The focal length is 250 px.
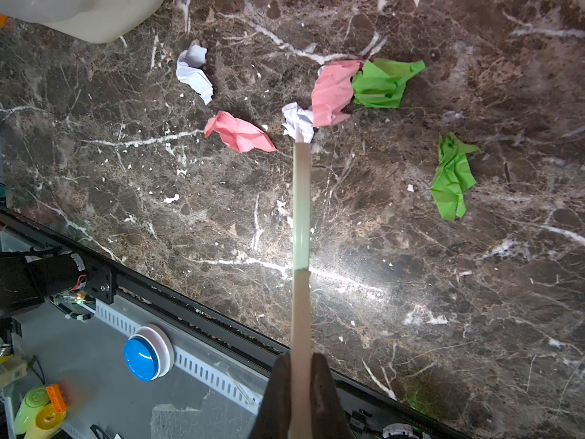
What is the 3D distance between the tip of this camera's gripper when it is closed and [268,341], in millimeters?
274

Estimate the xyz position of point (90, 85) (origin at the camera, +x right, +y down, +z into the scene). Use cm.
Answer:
(-32.0, -19.8, 40.5)

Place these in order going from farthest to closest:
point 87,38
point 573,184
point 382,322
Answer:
point 87,38 → point 382,322 → point 573,184

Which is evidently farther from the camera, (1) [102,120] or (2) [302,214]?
(1) [102,120]

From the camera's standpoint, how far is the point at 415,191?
0.248 meters

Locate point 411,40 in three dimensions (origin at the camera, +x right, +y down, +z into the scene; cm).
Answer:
(11.2, -15.6, 23.4)

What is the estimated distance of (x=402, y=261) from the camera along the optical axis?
26.1cm

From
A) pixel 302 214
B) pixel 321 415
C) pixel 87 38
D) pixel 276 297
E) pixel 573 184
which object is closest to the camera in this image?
pixel 321 415

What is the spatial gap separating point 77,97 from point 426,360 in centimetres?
62.3

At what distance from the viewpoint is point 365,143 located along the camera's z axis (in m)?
0.261

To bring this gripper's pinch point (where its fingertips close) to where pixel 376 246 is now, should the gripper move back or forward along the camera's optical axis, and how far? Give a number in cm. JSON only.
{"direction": "forward", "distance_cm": 17.7}

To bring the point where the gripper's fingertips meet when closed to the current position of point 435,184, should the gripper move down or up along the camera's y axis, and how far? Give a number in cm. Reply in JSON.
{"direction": "up", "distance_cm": 8.4}

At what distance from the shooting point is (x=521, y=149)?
0.695 feet

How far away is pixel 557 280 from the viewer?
0.213m

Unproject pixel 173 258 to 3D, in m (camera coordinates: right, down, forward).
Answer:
(-0.187, 0.058, 0.390)

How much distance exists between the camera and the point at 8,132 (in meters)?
0.513

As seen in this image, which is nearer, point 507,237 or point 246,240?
point 507,237

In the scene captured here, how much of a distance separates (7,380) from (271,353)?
0.737 meters

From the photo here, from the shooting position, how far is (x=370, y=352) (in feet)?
0.943

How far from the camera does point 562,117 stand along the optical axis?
199 millimetres

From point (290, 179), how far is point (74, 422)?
78.6cm

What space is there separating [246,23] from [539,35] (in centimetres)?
27.7

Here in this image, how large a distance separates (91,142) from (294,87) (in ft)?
1.202

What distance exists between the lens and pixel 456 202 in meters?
0.219

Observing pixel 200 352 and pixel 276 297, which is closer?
pixel 276 297

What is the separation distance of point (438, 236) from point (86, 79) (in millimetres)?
550

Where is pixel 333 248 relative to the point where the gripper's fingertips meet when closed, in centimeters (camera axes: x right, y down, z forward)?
(4.7, -2.1, 19.6)
